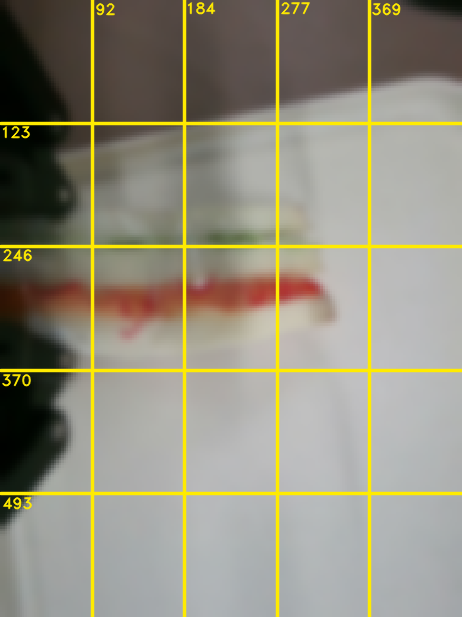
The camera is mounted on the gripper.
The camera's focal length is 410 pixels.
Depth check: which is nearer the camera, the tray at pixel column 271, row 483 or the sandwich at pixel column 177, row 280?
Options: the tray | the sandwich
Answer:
the sandwich
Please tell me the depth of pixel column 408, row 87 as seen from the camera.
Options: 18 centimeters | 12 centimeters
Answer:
18 centimeters
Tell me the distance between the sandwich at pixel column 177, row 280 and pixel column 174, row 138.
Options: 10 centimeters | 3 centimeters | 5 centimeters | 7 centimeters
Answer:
10 centimeters
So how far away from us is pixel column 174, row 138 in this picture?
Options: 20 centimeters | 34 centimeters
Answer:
20 centimeters
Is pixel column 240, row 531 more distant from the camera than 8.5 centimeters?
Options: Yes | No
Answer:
Yes
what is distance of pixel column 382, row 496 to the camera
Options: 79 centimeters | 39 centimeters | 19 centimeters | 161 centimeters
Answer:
19 centimeters
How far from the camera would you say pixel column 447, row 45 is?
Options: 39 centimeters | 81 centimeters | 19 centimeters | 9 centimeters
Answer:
19 centimeters
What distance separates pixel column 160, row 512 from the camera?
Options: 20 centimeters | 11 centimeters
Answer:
20 centimeters
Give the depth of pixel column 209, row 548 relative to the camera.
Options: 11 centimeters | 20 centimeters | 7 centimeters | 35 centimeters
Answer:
20 centimeters
